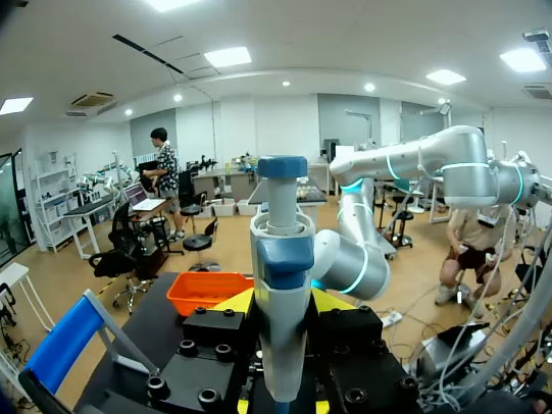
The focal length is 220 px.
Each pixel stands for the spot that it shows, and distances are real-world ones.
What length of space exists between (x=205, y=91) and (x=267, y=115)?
165.4cm

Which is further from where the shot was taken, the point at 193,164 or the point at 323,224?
the point at 193,164

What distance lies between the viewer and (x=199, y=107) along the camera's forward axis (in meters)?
4.995

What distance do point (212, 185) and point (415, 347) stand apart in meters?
3.854

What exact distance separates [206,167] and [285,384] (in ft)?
15.769

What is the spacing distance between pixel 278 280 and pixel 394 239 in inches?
116.69

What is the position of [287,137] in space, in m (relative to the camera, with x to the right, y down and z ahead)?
(0.269, -1.700, 5.079)

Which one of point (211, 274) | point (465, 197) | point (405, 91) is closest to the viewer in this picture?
point (465, 197)

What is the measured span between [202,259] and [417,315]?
7.691 feet

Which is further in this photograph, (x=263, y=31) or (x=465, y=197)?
(x=263, y=31)

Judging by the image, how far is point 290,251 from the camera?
0.242ft

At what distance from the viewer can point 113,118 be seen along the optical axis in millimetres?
4134

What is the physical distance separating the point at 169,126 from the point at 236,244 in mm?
4245

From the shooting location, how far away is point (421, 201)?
380.9cm

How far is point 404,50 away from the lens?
202.7 centimetres

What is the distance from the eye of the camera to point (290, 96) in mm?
4803

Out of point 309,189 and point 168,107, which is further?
point 168,107

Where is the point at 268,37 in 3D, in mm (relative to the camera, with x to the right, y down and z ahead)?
(-100, -2106, 2076)

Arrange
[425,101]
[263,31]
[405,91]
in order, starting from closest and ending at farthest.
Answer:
1. [263,31]
2. [405,91]
3. [425,101]

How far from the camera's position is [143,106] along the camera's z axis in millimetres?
3966

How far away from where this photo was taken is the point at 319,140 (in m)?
5.118

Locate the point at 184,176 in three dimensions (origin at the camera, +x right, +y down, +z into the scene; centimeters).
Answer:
(-184.6, -60.7, 405.9)

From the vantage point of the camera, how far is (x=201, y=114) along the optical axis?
5.055 metres
